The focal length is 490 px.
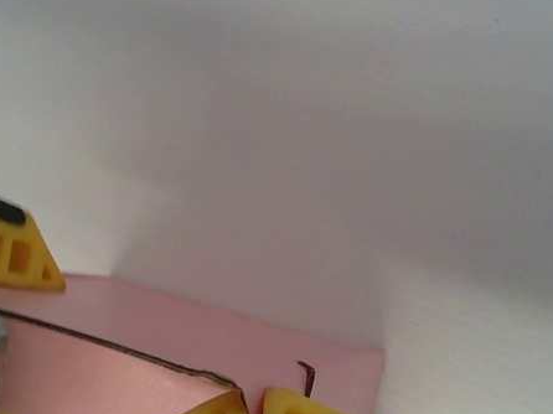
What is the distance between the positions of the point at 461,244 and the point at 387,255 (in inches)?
1.16

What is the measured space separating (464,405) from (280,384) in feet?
0.406

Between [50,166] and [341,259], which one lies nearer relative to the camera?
[341,259]

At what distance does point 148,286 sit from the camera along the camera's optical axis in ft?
0.809

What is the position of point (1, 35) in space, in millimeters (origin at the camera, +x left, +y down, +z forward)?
(193, -120, 333)

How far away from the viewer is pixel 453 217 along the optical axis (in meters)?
0.199

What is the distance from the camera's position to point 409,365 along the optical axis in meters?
0.194

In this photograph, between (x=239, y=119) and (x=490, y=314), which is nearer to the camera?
(x=490, y=314)

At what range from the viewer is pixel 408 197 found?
20.7 centimetres

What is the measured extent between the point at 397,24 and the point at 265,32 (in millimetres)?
65

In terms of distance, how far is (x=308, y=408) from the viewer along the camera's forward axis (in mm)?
81

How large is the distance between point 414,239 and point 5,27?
12.28 inches

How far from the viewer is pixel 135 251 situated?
0.836ft

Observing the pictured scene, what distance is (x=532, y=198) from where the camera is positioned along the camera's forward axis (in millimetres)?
189

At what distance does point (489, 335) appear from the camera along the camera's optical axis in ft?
0.609

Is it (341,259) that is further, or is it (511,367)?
(341,259)

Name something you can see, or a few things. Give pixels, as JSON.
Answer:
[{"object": "box", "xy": [164, 347]}]

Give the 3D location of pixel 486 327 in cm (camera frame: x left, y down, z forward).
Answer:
(-8.0, 4.6, 18.6)
